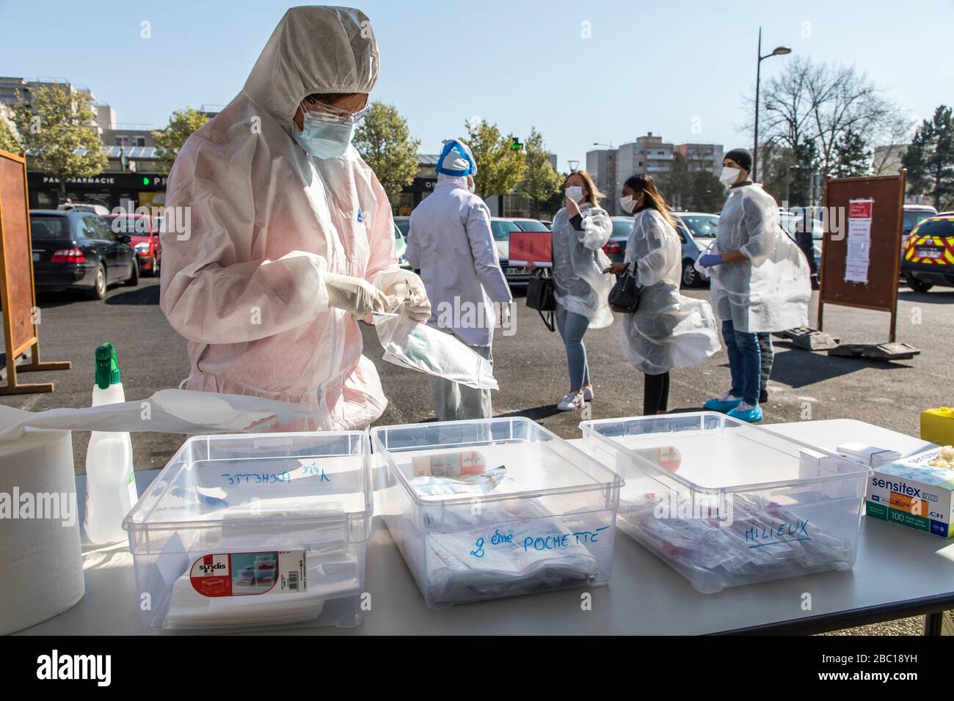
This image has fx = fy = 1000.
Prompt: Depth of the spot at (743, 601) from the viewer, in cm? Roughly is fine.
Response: It's 143 centimeters away.

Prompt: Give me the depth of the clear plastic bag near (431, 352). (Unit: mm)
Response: Estimated at 1680 millimeters.

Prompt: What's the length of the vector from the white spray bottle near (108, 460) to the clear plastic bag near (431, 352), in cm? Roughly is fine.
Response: About 55 centimeters apart.

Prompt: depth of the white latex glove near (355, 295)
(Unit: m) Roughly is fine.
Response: 1.68 meters or so.

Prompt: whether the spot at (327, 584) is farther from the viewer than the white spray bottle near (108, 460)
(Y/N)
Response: N

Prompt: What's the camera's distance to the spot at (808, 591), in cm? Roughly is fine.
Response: About 146 centimeters from the camera.

